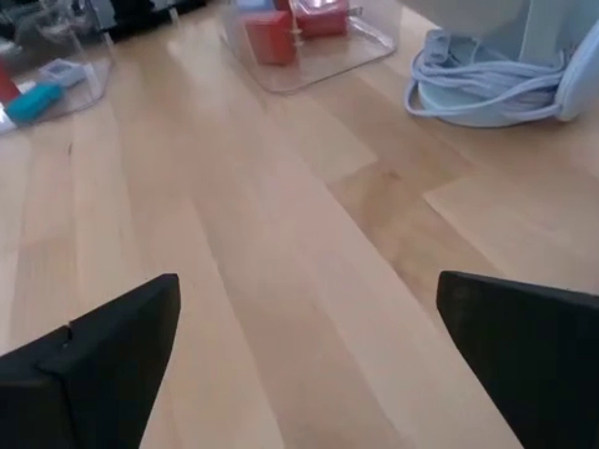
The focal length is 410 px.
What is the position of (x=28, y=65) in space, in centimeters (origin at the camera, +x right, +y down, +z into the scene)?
(-40.6, -23.8, 57.8)

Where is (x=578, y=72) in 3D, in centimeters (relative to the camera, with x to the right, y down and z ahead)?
(16.9, -9.2, 25.5)

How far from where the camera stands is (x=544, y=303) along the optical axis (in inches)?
3.06

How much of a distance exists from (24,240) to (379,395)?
0.294m

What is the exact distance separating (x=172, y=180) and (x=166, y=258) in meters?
0.087

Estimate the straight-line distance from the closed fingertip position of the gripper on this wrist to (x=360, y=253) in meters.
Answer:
0.145

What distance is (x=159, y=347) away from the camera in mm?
91

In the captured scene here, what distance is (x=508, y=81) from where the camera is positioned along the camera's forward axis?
0.890ft

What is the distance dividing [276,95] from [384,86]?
10.3 cm

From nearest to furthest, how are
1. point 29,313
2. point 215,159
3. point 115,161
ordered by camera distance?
1. point 29,313
2. point 215,159
3. point 115,161

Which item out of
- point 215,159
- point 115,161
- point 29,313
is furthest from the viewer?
point 115,161

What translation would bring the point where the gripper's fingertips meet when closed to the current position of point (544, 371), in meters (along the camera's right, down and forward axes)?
(0.039, 0.008, -0.036)

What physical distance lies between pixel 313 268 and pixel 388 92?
0.199 metres

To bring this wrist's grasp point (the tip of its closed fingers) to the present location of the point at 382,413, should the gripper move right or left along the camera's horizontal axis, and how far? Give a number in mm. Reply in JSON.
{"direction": "right", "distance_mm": 34}

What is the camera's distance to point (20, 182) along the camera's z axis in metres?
0.372

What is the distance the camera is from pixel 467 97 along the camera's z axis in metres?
0.298

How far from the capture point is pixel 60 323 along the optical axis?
0.250m

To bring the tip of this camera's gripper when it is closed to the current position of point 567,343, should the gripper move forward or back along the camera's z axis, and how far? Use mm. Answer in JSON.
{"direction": "back", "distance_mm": 41}

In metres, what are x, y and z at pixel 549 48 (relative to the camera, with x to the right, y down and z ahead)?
(0.154, -0.109, 0.258)

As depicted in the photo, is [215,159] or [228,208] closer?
[228,208]

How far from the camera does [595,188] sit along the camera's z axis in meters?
0.255

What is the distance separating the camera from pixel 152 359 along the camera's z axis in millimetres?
87

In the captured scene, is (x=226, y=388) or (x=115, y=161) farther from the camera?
(x=115, y=161)

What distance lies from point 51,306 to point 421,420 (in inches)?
9.28

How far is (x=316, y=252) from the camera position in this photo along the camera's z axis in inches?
10.12

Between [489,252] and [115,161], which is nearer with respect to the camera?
[489,252]

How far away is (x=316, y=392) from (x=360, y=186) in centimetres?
14.7
